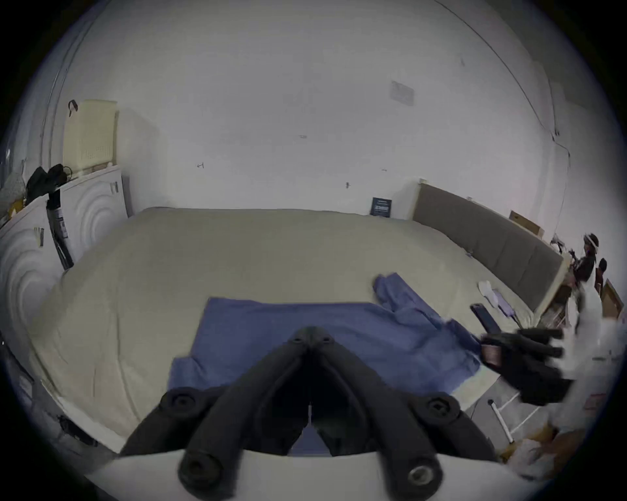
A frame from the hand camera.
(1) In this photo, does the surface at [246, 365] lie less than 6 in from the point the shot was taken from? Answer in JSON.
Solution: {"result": false}
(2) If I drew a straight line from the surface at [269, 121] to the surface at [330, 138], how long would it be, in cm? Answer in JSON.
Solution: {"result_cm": 39.6}
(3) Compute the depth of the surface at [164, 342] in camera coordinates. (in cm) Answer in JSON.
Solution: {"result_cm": 26.8}
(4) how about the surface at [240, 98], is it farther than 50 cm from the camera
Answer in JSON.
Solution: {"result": true}
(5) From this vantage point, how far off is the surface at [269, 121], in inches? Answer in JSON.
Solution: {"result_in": 35.9}
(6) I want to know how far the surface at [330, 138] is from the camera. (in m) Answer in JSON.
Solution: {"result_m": 1.036}
